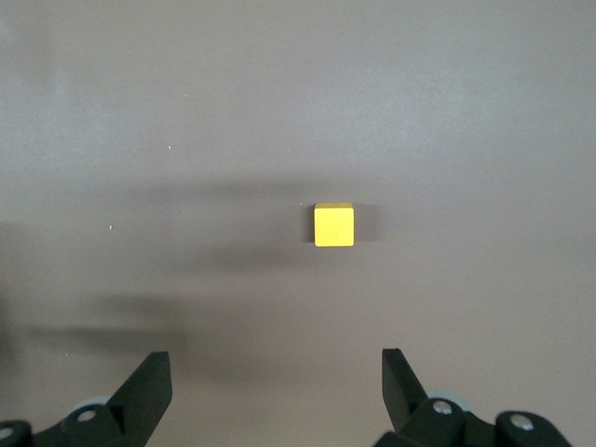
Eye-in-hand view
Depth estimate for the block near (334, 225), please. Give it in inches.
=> 18.4 in
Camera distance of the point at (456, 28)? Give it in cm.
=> 44.3 cm
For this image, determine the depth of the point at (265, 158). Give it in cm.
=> 49.8 cm
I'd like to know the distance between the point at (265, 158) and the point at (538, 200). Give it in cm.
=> 37.1 cm
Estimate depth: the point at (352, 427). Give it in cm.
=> 57.2 cm
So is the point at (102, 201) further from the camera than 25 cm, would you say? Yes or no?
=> Yes
